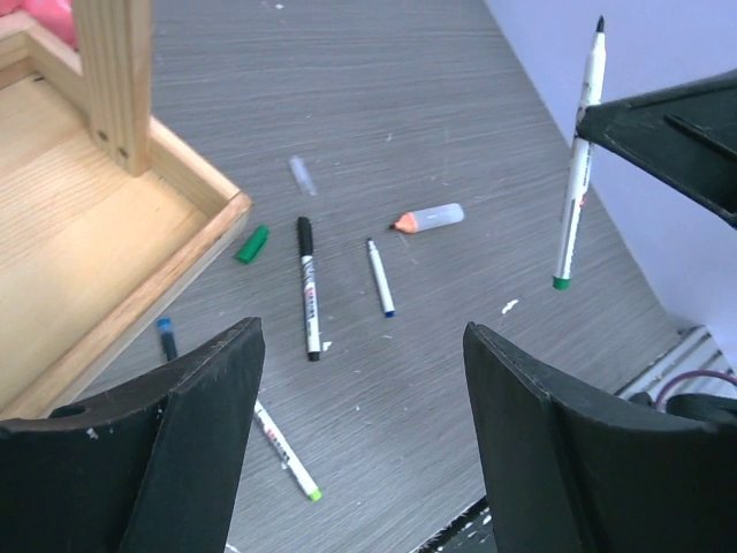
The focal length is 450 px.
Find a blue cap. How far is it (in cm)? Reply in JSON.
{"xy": [164, 323], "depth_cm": 35.9}
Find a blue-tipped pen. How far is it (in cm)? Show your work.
Pixel: (381, 277)
Edges: (369, 238), (390, 317)
Size in the image = √((390 - 369)² + (317 - 238)²) = 82 px
Physical size ≈ 8.7 cm
Distance from the camera = focal length · physical size / size in the image = 450 · 8.7 / 82 = 47.7 cm
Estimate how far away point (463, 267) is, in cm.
52.2
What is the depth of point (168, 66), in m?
0.453
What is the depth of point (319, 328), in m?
0.421
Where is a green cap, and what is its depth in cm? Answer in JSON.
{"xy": [252, 243], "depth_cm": 41.3}
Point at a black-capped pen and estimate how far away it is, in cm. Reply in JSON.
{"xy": [309, 288], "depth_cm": 42.1}
